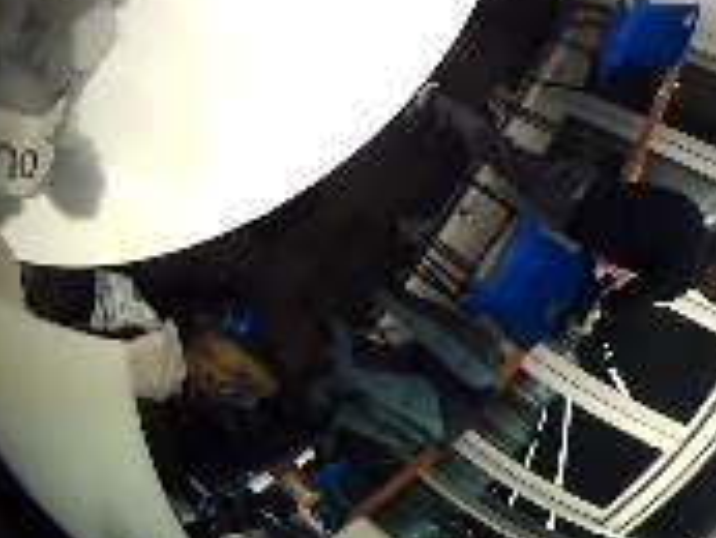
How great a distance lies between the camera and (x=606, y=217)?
91.3 cm

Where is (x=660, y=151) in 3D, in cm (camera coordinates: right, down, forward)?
(226.2, -66.3, 154.5)

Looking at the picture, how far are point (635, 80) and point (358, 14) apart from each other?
3.13 meters

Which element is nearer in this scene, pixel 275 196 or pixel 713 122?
pixel 275 196

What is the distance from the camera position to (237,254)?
1437 mm

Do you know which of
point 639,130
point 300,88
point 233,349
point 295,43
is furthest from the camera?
point 639,130

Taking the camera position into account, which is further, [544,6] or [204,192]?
[544,6]

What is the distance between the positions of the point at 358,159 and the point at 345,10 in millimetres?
1192

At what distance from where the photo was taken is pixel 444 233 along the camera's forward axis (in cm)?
251.3

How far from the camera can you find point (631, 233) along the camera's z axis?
833 mm

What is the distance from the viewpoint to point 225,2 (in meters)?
0.23

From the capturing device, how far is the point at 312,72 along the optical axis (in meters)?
0.34

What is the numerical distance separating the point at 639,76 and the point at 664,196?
7.336ft

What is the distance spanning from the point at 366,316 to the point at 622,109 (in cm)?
262.9

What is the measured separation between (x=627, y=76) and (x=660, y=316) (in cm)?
226.5

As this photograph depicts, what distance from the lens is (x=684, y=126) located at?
171.2 cm

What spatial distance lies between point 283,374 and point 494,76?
2.03m

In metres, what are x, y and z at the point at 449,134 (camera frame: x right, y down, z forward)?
(0.532, -0.786, 1.712)

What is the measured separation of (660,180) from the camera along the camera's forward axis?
1.68 m

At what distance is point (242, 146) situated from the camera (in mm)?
364

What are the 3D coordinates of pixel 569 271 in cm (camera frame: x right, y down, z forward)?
(78.9, 7.0, 107.6)

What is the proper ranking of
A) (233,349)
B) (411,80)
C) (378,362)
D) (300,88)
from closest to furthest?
(300,88) < (411,80) < (233,349) < (378,362)

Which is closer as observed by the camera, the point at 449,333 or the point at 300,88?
the point at 300,88
